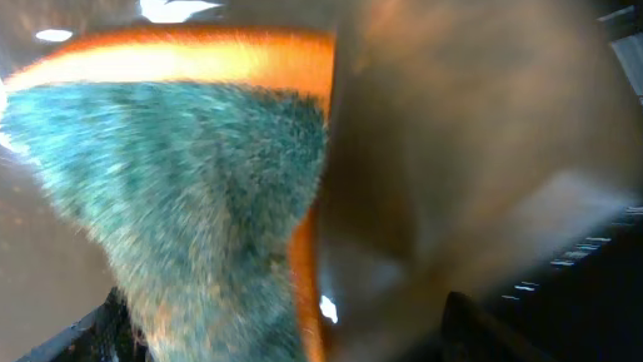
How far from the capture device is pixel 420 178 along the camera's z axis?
0.107 metres

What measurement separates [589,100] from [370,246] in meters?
0.066

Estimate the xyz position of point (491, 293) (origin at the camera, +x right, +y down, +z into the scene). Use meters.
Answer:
(0.050, 0.034, 0.125)

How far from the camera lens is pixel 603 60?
0.101 m

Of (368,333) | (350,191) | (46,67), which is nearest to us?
(46,67)

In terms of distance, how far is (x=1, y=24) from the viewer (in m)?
0.079

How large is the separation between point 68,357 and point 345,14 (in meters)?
0.084

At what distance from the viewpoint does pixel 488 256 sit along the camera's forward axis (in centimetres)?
12.1

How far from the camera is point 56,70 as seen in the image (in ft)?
0.265

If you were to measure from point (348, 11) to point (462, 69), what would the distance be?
0.100 feet

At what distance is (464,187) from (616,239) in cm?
4.3

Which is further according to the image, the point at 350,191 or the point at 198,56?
the point at 350,191

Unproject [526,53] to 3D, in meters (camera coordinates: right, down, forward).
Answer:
(0.048, -0.030, 0.097)

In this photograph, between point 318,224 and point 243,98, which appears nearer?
point 243,98

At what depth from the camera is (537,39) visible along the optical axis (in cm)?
9.6

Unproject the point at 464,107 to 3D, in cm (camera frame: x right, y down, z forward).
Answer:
(3.5, -1.8, 10.1)

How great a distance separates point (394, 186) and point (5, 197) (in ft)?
0.318

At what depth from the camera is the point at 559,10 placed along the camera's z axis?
0.094 meters

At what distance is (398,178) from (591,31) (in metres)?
0.055

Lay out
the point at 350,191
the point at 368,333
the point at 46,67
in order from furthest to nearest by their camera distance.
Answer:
the point at 368,333 > the point at 350,191 > the point at 46,67

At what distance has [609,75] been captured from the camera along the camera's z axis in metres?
0.103

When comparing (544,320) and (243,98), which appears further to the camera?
(544,320)

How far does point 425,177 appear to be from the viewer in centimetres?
10.7
